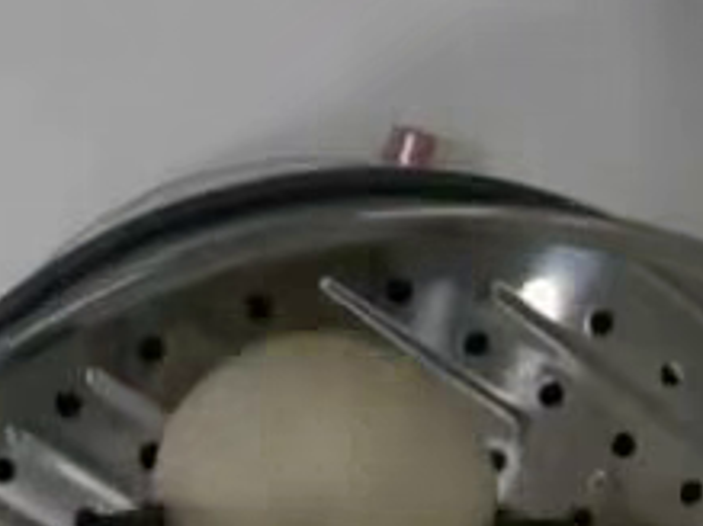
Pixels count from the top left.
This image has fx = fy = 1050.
How much distance separates the camera from the surface at <97, 104> in mm? Reply in plain English.

From where the picture was taken, the surface at <97, 104> is about 383 millimetres away.

distance from camera to the perforated tray near <701, 444> in mm? Reply in plain English.

In this image, the depth of the perforated tray near <701, 444> is roughly 283 millimetres.

The surface at <187, 367> closer than the surface at <701, 248>?

No.

